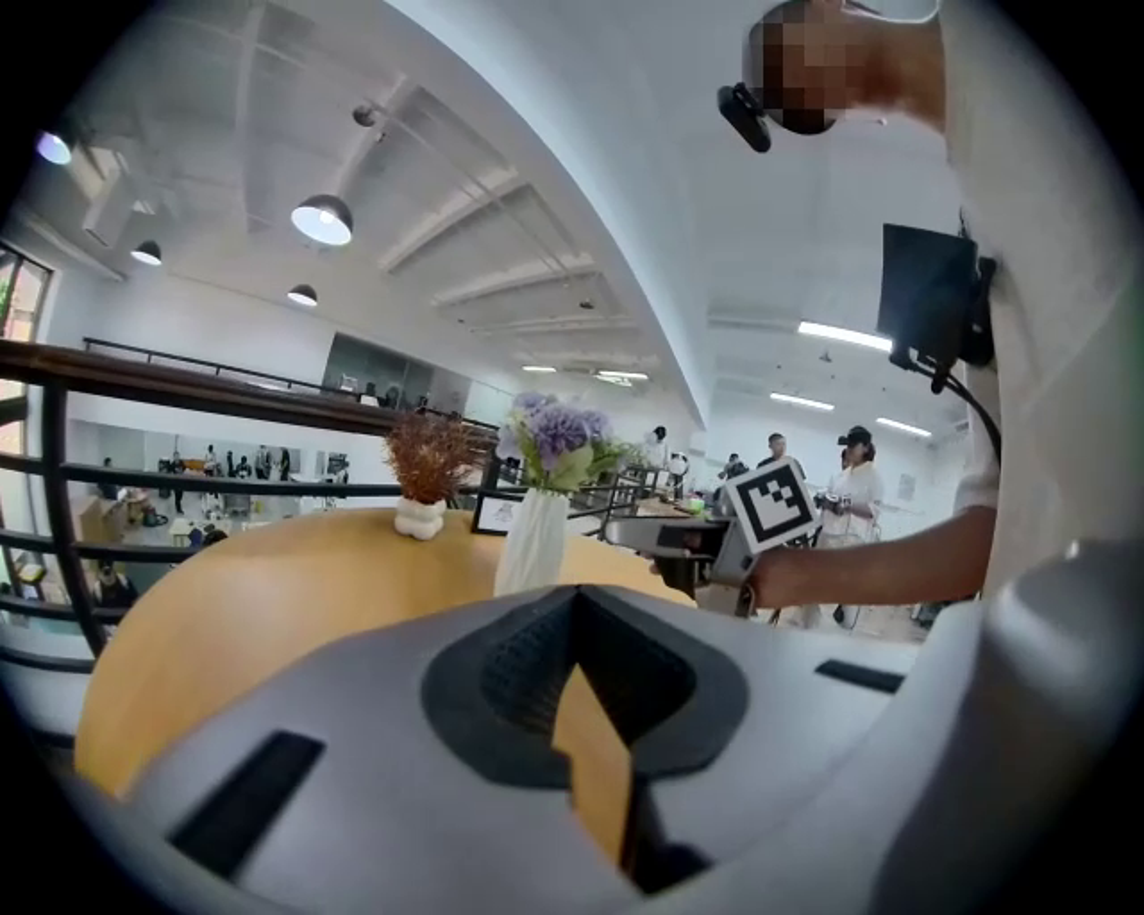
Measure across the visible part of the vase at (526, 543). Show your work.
True size ≈ 6.4 cm
Edges: (506, 539), (563, 553)
Size in pixels = √((563 - 506)² + (553 - 539)²) = 59 px
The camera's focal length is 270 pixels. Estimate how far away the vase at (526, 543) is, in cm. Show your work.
Depth = focal length · true size / size in pixels = 270 · 6.4 / 59 = 29.3 cm
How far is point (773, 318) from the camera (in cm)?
284.9
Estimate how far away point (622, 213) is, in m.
1.103
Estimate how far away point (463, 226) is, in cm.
271.0
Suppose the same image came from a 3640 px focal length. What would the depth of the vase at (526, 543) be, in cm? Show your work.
Depth = focal length · true size / size in pixels = 3640 · 6.4 / 59 = 394.8 cm
